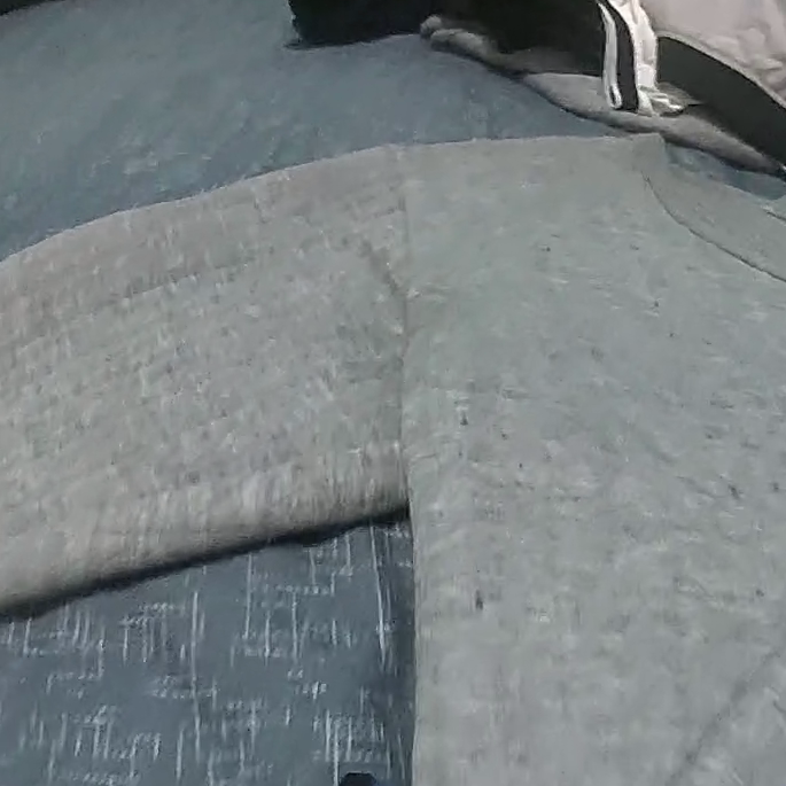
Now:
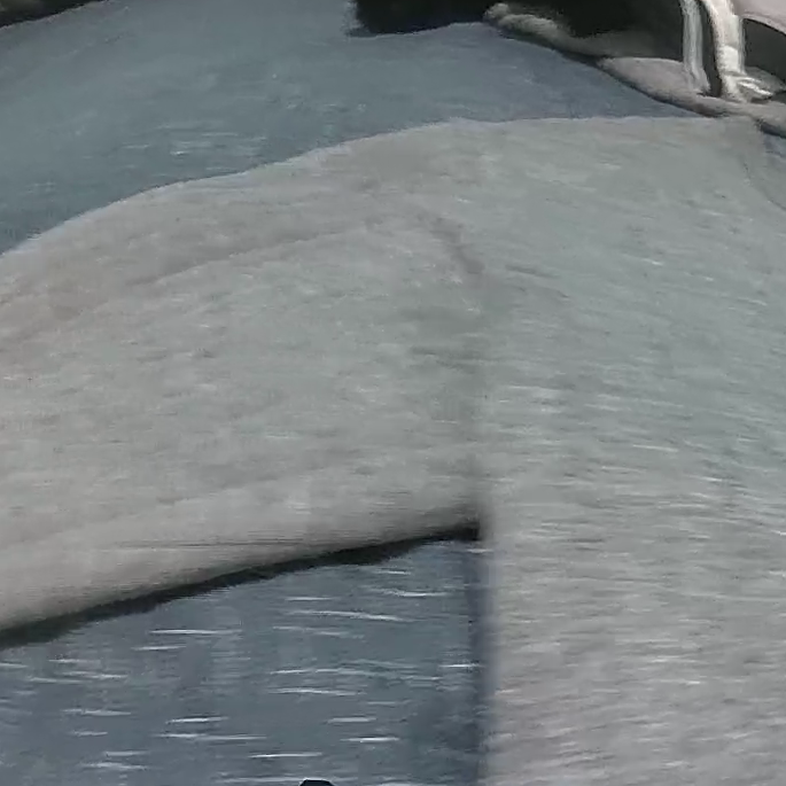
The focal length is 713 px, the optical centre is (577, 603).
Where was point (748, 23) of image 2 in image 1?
[664, 41]
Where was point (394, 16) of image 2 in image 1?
[331, 28]
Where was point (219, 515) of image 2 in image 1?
[186, 507]
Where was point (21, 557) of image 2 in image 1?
[16, 545]
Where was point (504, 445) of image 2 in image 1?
[421, 443]
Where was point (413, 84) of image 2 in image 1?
[348, 102]
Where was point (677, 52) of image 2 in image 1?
[597, 68]
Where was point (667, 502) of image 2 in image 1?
[555, 491]
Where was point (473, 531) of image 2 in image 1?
[394, 517]
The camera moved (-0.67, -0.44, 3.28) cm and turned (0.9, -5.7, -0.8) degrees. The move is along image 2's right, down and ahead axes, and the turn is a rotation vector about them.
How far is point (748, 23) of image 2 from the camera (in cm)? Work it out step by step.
In image 1: (664, 41)
Lens distortion: too large to triangulate
Depth by eye ≈ 31.2 cm
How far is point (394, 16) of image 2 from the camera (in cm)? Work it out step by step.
In image 1: (331, 28)
Lens distortion: too large to triangulate
Depth by eye ≈ 35.5 cm
